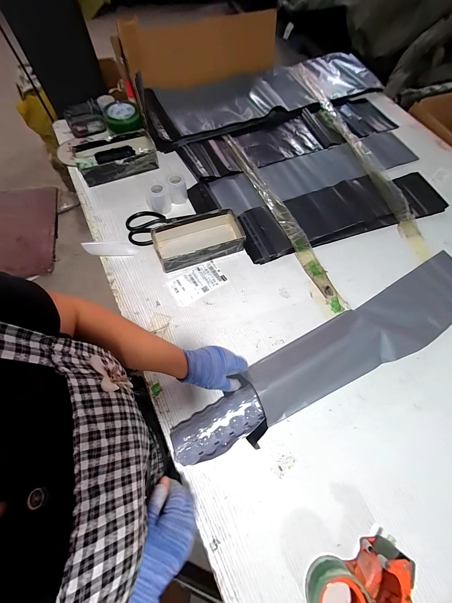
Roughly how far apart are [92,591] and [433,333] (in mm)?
690

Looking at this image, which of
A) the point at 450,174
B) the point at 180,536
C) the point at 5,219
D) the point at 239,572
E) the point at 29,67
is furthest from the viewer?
the point at 5,219

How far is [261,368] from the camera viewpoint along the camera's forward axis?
0.469 metres

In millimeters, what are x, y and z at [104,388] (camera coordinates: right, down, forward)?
(-122, 88, 243)

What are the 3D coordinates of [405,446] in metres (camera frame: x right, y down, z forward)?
(0.341, 0.276, 0.458)

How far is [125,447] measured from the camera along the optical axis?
9.82 inches

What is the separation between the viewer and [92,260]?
154.6 cm

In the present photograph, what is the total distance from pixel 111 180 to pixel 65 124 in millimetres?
300

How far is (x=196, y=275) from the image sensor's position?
59.3 cm

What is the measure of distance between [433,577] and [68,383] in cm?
62.7

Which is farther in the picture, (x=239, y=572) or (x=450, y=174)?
(x=450, y=174)

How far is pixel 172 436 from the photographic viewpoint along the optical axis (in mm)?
417

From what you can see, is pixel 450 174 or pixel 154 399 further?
pixel 450 174

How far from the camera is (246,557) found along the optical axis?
15.37 inches

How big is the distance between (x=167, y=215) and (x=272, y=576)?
2.493ft

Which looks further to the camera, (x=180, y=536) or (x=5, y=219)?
(x=5, y=219)

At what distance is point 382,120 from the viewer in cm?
90.2

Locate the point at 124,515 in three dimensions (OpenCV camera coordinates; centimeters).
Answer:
(-9.2, 19.3, 21.7)

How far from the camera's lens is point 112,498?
8.55 inches

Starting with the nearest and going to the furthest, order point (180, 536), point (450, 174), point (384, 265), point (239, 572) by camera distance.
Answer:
point (180, 536) < point (239, 572) < point (384, 265) < point (450, 174)

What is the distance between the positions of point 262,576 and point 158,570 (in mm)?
187

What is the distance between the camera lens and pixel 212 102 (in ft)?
3.386

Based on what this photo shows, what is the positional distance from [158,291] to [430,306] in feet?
2.158
